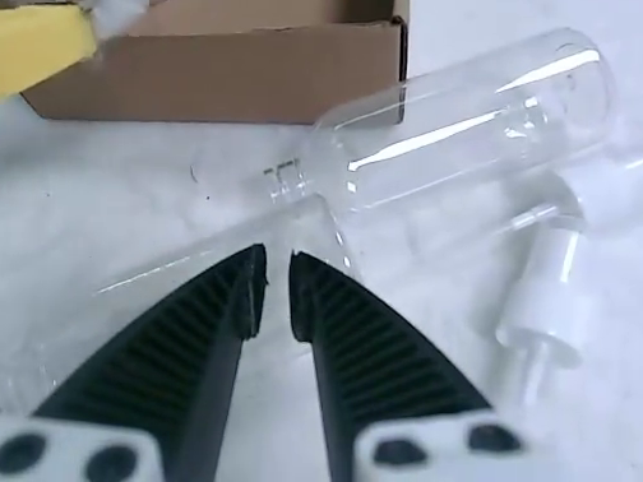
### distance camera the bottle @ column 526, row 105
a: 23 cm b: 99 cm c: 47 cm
a: 23 cm

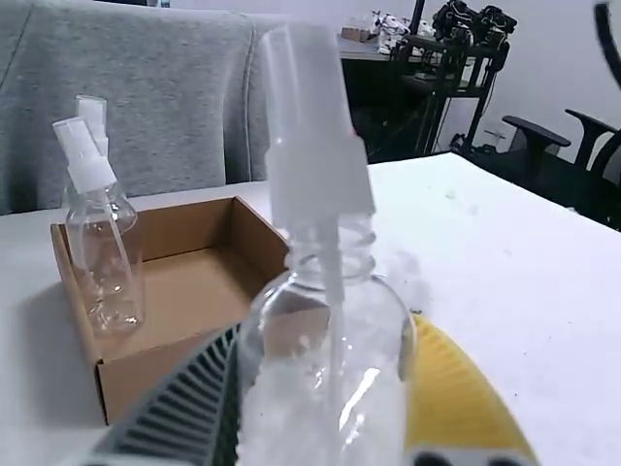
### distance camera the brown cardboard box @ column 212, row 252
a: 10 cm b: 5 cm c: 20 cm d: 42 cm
d: 42 cm

